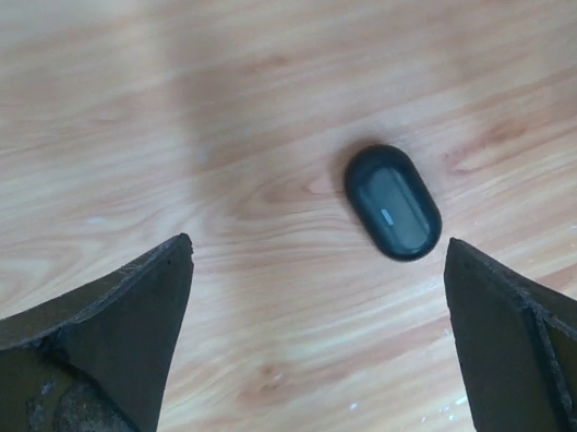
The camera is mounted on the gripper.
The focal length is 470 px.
What's the horizontal offset of the black pill-shaped case at pixel (388, 194) from the tool tip in this view? A rough figure will do.
The sideways correction needed to align the end effector with the black pill-shaped case at pixel (388, 194) is 35 millimeters to the right.
Is the gripper going to be short of the black pill-shaped case at pixel (388, 194) even after moving 30 millimeters in the direction it points? Yes or no?
Yes
